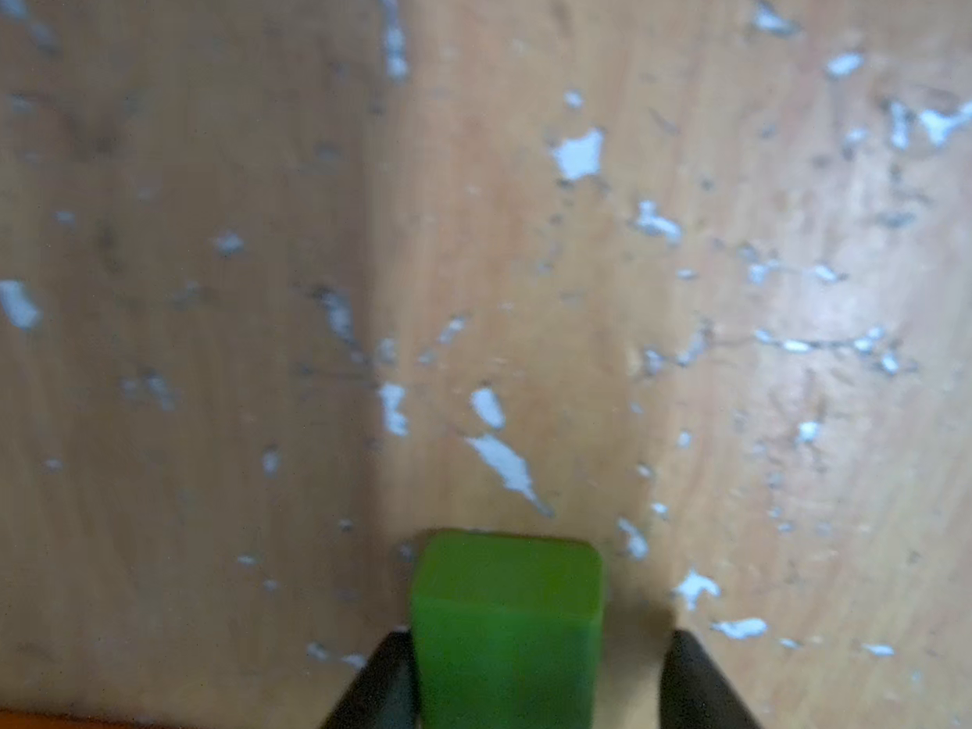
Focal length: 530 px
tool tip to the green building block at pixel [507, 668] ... 0.5 inches.
